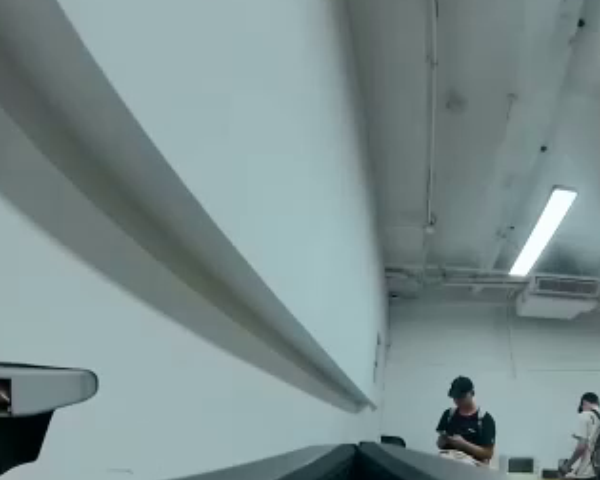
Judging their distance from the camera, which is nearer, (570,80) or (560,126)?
(570,80)

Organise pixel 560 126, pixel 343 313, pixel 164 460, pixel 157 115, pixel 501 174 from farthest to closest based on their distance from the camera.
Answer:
pixel 501 174 → pixel 560 126 → pixel 343 313 → pixel 164 460 → pixel 157 115

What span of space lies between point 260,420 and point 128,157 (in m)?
0.909

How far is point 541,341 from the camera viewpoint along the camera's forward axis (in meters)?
2.689

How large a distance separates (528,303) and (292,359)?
3.114m

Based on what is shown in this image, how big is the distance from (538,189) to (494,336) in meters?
1.981

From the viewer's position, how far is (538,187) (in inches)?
81.52

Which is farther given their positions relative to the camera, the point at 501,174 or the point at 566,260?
the point at 566,260

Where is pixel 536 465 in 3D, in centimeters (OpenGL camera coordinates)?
(245.9, -233.1, -178.7)

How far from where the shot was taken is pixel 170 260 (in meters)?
0.659

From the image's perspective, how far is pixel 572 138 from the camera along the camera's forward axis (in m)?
1.643

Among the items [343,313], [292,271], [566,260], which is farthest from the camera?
[566,260]

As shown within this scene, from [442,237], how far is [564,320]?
2204 millimetres

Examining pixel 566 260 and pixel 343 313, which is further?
pixel 566 260

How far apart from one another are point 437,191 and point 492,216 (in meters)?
0.639

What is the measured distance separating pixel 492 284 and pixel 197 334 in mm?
3407

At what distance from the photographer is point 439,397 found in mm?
2810

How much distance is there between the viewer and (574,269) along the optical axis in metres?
2.567

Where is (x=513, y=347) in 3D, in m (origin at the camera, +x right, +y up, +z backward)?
(2.661, -1.273, -2.802)

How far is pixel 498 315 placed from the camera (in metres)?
3.121

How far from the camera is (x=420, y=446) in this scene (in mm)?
2542

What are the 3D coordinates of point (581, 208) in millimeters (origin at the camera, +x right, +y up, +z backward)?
(2645, 454, -2008)

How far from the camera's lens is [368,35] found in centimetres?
162.6
